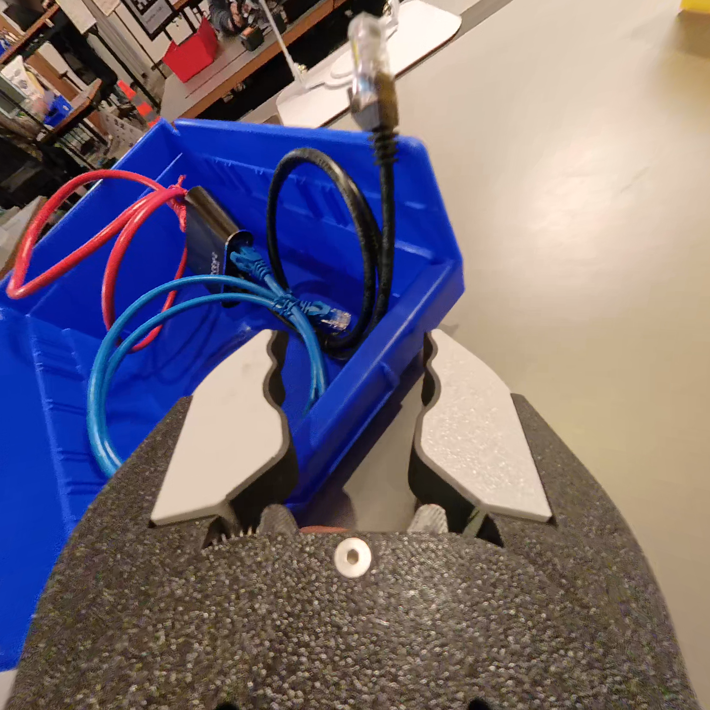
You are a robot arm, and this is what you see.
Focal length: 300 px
* **the point at (544,16) or the point at (331,519) in front:** The point at (331,519).
* **the point at (54,378) depth (from camera):** 20.5 cm.
* **the point at (536,262)/the point at (489,189) farther from lens:** The point at (489,189).
* **the point at (489,189) to the point at (536,262) dist:** 7.6 cm.
* **the point at (117,403) distance to camera:** 22.5 cm.
* **depth of the point at (270,707):** 3.6 cm.
